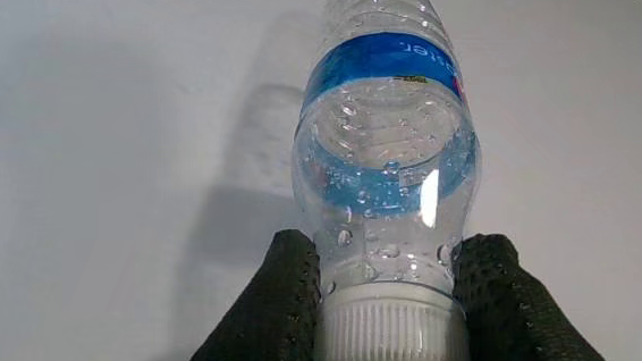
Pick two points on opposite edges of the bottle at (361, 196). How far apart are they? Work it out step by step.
Physical size ~ 4.3 cm
Edges: (296, 196), (471, 196)
Size in the image = 471 - 296 = 175 px
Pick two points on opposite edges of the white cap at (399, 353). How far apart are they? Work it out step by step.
Physical size ~ 2.7 cm
Edges: (315, 353), (467, 353)
Size in the image = 467 - 315 = 152 px
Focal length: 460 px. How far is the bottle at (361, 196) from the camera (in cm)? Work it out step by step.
Distance from the camera = focal length * physical size / size in the image = 460 * 4.3 / 175 = 11.3 cm
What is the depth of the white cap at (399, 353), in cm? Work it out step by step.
Distance from the camera = focal length * physical size / size in the image = 460 * 2.7 / 152 = 8.2 cm
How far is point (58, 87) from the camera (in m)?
0.160
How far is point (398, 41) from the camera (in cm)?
12.6
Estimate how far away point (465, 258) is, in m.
0.093
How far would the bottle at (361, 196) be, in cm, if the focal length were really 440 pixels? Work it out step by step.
Distance from the camera = focal length * physical size / size in the image = 440 * 4.3 / 175 = 10.8 cm
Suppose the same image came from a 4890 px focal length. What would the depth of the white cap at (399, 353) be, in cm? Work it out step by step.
Distance from the camera = focal length * physical size / size in the image = 4890 * 2.7 / 152 = 86.9 cm
